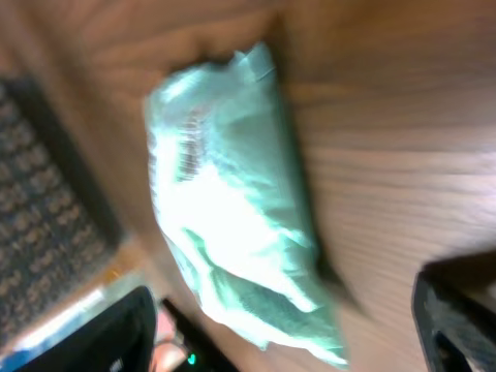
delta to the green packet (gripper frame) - 15 millimetres left, then 25 millimetres up, then 26 millimetres forward.
